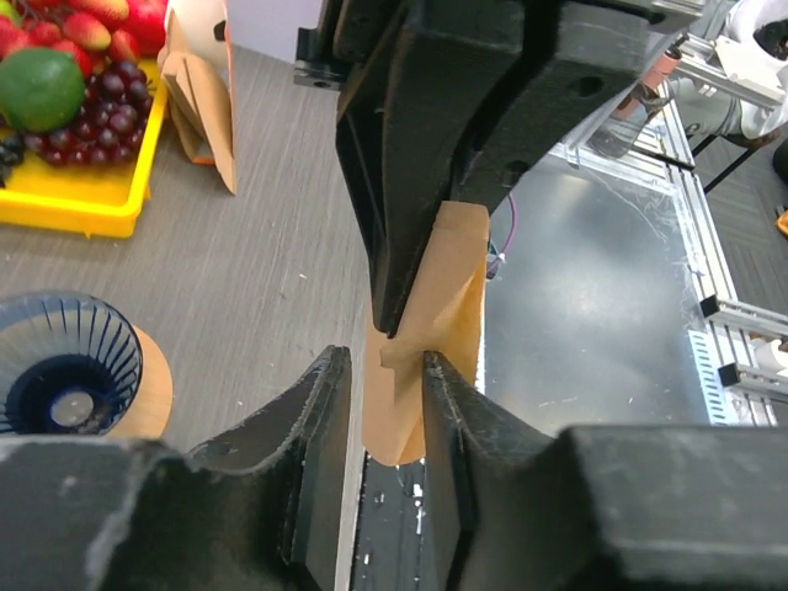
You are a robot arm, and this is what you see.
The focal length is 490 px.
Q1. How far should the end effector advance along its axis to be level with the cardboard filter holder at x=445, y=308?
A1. 1.4 centimetres

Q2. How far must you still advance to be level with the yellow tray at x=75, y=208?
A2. 26.3 centimetres

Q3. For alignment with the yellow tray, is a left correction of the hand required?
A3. yep

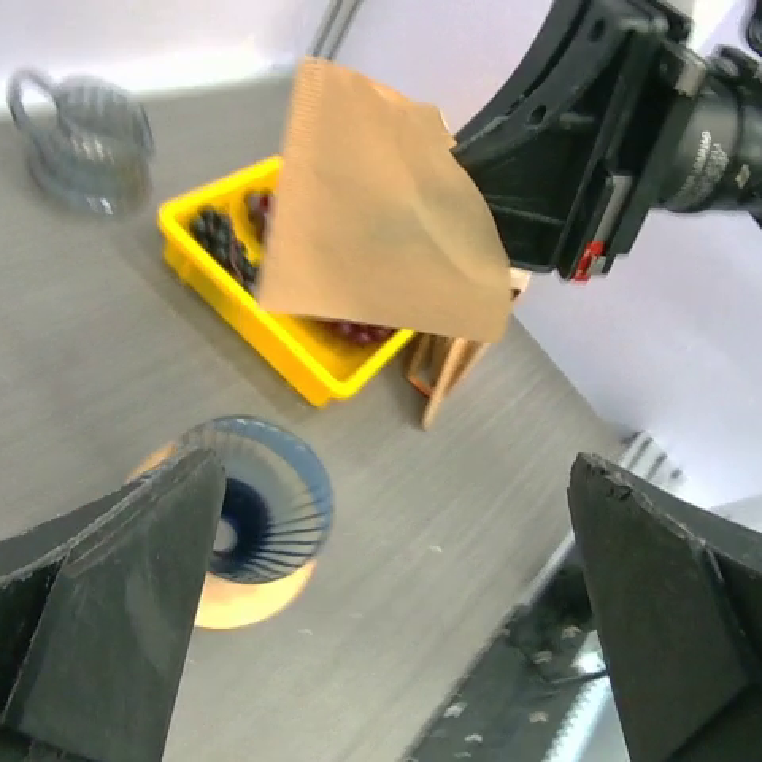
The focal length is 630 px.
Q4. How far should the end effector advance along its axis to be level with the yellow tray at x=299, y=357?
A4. 30.4 centimetres

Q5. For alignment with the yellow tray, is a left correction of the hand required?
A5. yep

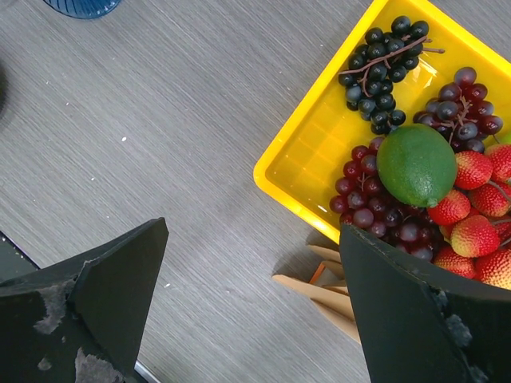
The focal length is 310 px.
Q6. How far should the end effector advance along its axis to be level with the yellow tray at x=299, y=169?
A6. 17.9 centimetres

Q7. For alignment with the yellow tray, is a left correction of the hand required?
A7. nope

